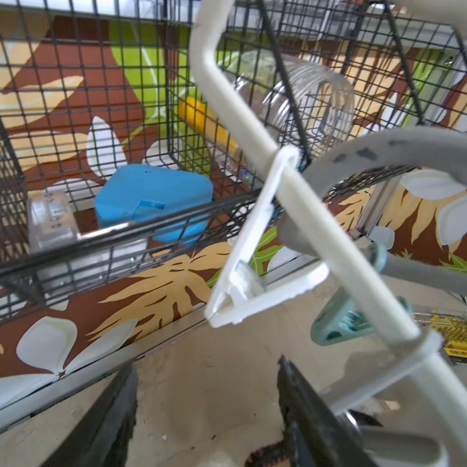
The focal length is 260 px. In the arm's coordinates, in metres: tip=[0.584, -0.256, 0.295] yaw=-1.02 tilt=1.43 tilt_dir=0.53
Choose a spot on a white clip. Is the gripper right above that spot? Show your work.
White clip: pixel (241, 295)
Going straight down, the gripper lands: below the image
Offset right in the image ≈ 0.011 m
Offset up in the image ≈ 0.026 m
Image right, in the arm's axes = (cos(yaw), sin(yaw)) = (cos(-1.02), sin(-1.02)) = (0.523, -0.852)
Image up, in the arm's axes = (-sin(yaw), cos(yaw)) = (0.852, 0.523)
Move = offset right · image right + offset up · image up = 0.011 · (0.523, -0.852) + 0.026 · (0.852, 0.523) = (0.028, 0.004) m
Target = tip + move = (0.584, -0.256) + (0.028, 0.004) = (0.612, -0.252) m
Distance to move = √(0.028² + 0.004²) = 0.028 m
Lined up (within 0.02 m)? 0.028 ≥ 0.02, so no
